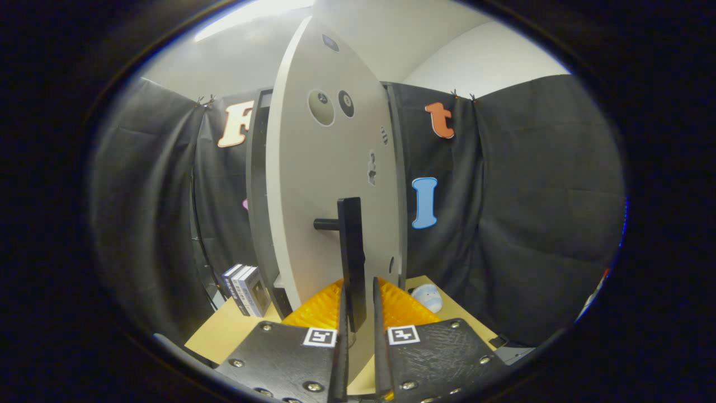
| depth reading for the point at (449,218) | 96.9 centimeters. |
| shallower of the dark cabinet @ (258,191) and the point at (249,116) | The dark cabinet @ (258,191). |
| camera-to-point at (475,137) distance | 91.2 centimeters. |
